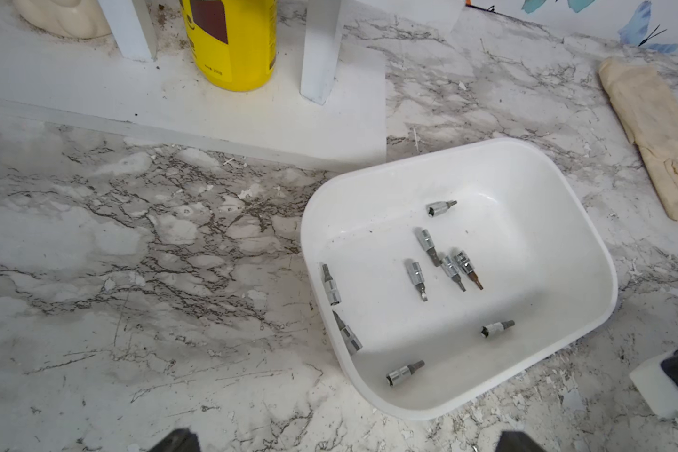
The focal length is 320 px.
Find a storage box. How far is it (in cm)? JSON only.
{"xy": [540, 232], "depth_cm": 31.5}
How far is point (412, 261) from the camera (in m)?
0.293
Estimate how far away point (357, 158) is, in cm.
30.1
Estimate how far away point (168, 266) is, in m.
0.245
